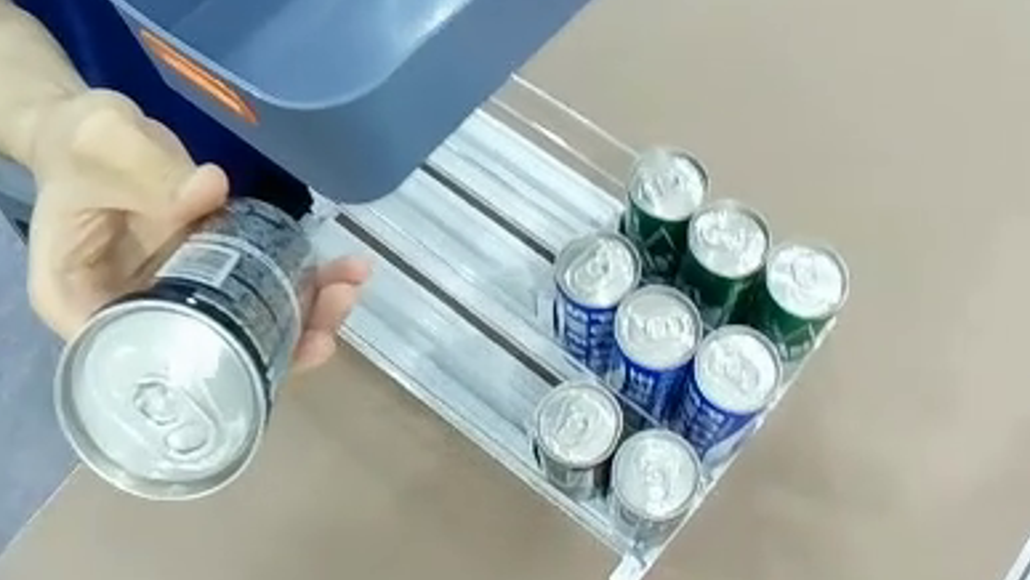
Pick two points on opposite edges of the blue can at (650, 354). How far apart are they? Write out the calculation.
Real span: about 4.2 cm
Edges: (619, 353), (691, 356)
Span in pixels = sqrt((691 - 619)^2 + (356 - 353)^2) = 72 px
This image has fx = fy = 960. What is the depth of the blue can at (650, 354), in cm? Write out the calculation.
Distance from the camera = focal length * real span / span in pixels = 960 * 4.2 / 72 = 56.0 cm
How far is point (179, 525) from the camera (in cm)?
69.2
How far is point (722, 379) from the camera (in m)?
0.533
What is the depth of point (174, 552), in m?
0.685
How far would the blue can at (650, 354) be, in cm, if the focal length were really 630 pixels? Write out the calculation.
Distance from the camera = focal length * real span / span in pixels = 630 * 4.2 / 72 = 36.8 cm
